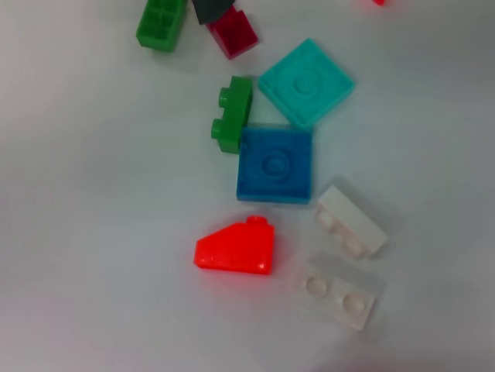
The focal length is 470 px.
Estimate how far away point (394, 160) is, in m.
0.22
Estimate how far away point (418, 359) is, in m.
0.19
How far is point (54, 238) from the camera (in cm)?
21.1
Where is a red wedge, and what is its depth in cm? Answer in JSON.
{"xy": [236, 248], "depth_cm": 19.2}
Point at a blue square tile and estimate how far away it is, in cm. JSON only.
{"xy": [276, 163], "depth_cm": 20.7}
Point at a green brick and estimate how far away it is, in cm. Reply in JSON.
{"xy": [233, 114], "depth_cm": 20.9}
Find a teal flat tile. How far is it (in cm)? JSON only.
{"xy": [307, 82], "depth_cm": 21.9}
